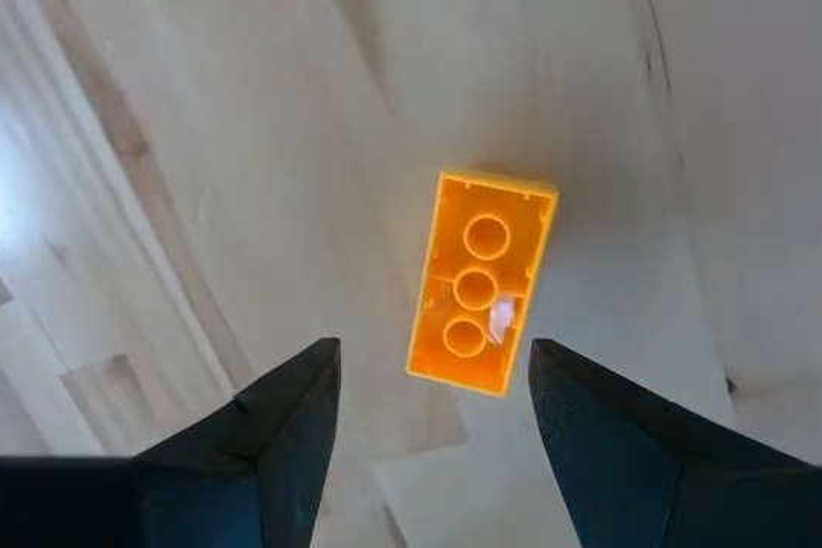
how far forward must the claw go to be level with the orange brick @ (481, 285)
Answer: Around 37 mm forward.
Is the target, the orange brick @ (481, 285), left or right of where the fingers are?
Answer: Pretty sure it's right.
